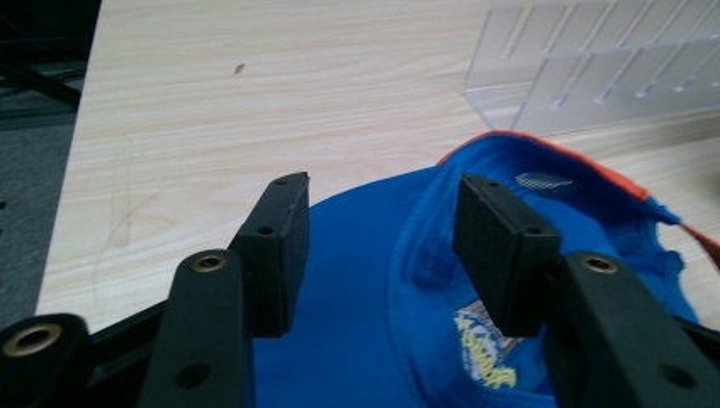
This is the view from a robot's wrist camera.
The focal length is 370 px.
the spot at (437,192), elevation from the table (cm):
4
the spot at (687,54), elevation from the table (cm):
6
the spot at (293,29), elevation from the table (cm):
0
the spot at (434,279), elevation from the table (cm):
2
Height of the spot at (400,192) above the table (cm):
4
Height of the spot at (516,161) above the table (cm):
4
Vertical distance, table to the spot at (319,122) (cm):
0
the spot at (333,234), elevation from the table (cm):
4
